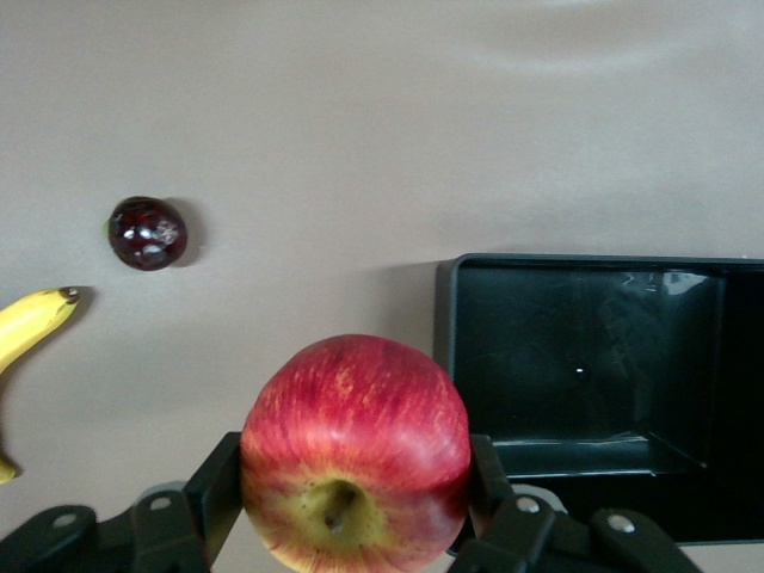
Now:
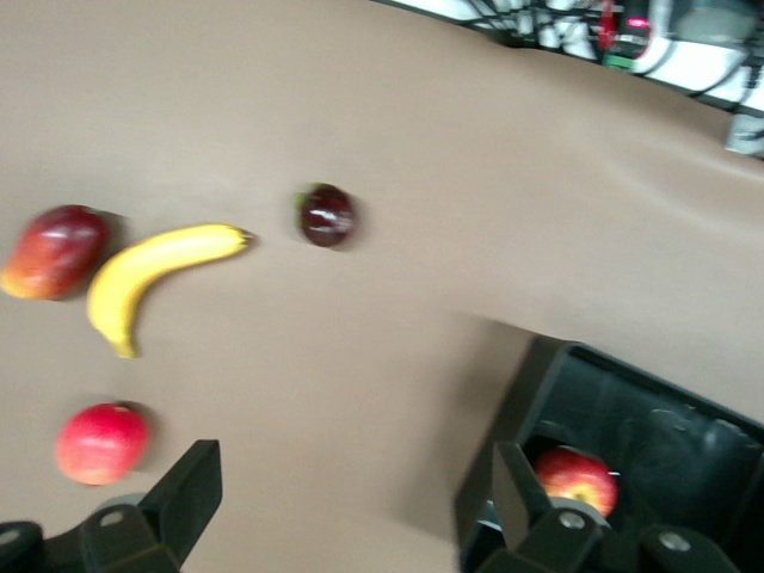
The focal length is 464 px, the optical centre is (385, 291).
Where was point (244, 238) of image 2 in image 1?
[68, 296]
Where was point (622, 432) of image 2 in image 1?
[570, 325]
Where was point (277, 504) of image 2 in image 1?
[248, 556]
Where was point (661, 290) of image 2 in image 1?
[548, 159]
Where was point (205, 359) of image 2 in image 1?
[98, 443]
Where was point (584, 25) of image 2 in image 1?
out of view
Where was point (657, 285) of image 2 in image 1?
[541, 156]
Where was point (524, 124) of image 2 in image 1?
[325, 40]
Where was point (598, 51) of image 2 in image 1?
out of view
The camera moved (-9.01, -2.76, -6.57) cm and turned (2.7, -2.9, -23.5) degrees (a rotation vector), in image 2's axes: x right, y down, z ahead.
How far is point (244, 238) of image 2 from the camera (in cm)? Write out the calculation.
In image 1: (68, 296)
Lens distortion: small
Corrected for the turn = (68, 296) rotated by (-2.7, 2.9, 23.5) degrees = (121, 199)
Parallax in x = 121 - 244 = -123 px
Pixels from centre = 121 - 385 = -264 px
Depth = (focal length × move right - pixels from centre × move ahead) / parallax = (464 × (-9.01) - (-264) × (-6.57)) / (-123) = (-4180.64 - 1734.48) / (-123) = -5915.12 / (-123) = 48.1 cm
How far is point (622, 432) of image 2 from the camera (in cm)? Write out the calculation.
In image 1: (570, 325)
Lens distortion: small
Corrected for the turn = (570, 325) rotated by (-2.7, 2.9, 23.5) degrees = (564, 425)
Parallax in x = 564 - 622 = -58 px
Pixels from centre = 564 - 385 = 179 px
Depth = (focal length × move right - pixels from centre × move ahead) / parallax = (464 × (-9.01) - 179 × (-6.57)) / (-58) = (-4180.64 - (-1176.03)) / (-58) = -3004.61 / (-58) = 51.8 cm
